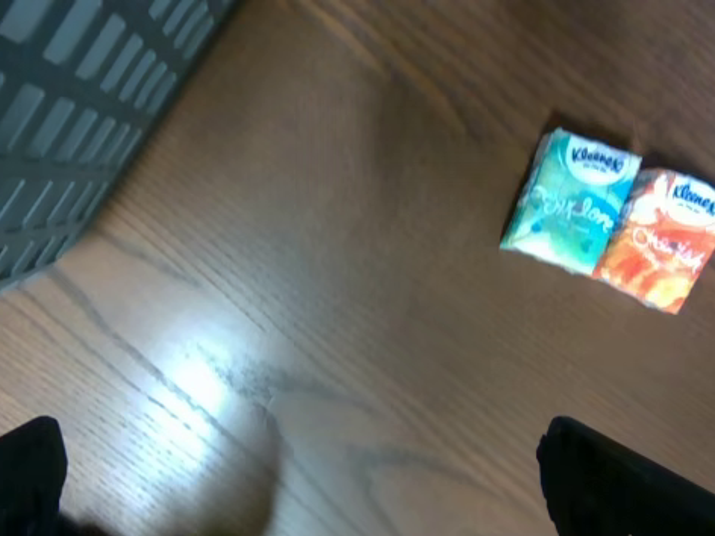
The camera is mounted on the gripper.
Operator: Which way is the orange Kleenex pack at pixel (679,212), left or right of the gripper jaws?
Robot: Right
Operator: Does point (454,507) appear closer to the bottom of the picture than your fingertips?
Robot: Yes
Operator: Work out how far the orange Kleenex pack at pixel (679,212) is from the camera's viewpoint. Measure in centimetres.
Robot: 27.9 cm
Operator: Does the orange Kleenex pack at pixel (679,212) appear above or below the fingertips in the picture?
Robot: Above
